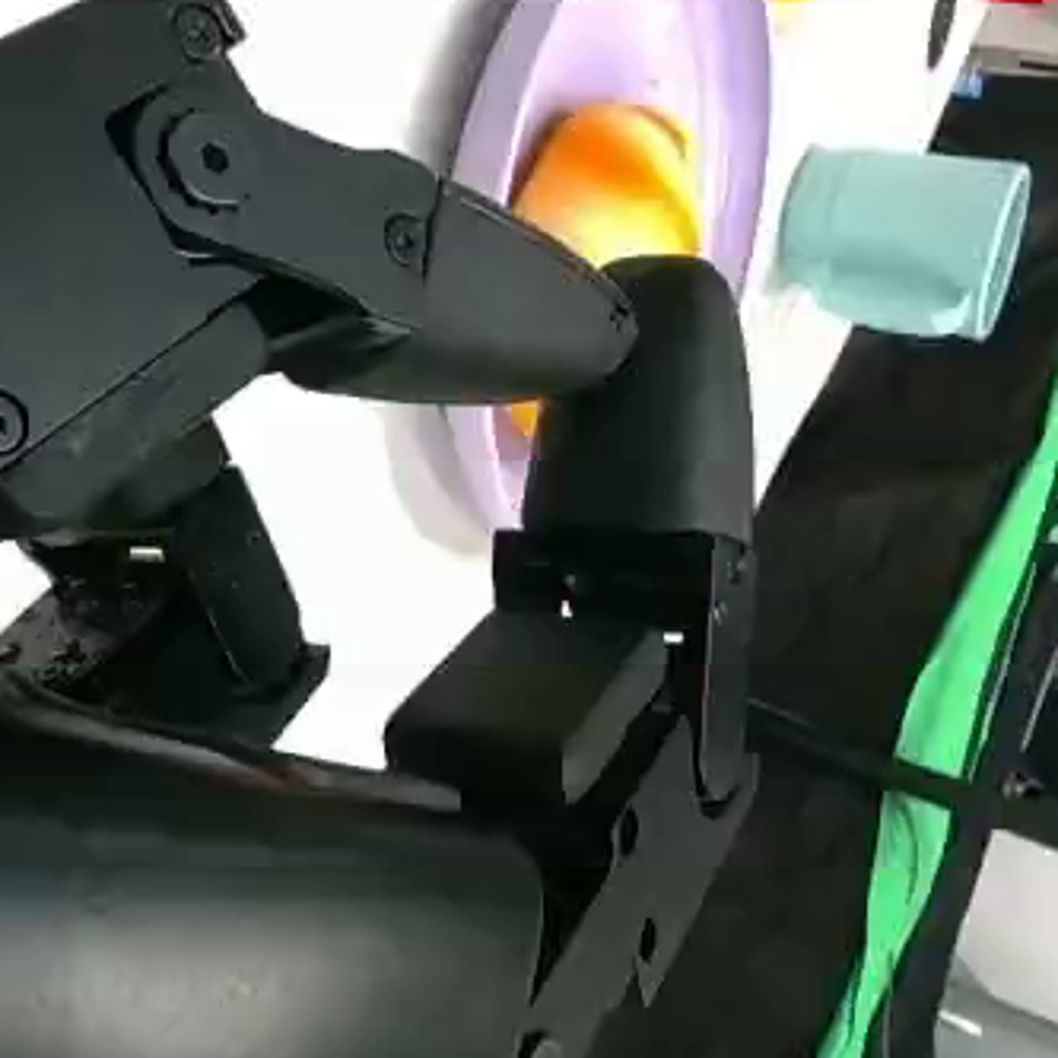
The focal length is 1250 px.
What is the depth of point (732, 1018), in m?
0.87
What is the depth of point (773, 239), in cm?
55.6
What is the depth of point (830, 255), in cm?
54.7
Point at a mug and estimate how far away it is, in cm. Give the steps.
Pixel: (907, 239)
Opposite edges: (892, 335), (910, 155)
Apparent size = √((910 − 892)² + (335 − 155)²) = 181 px
Actual size ≈ 8.2 cm
Depth = focal length × actual size ÷ apparent size = 1250 × 8.2 ÷ 181 = 56.6 cm
